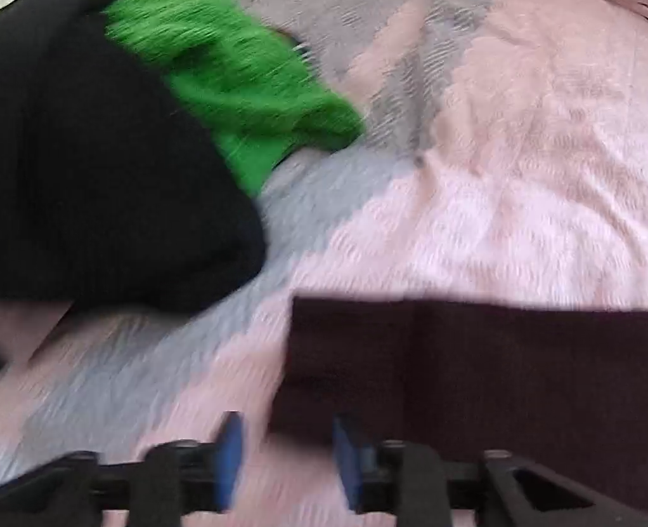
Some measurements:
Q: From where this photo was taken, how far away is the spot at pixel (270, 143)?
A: 12.0 in
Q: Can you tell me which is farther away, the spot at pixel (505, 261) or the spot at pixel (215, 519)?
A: The spot at pixel (505, 261)
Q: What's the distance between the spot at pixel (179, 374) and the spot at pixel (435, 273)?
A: 5.3 in
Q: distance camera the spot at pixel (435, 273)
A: 9.2 in
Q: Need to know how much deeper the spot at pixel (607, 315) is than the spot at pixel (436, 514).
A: 5.1 in
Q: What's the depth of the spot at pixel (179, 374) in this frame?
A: 8.4 in
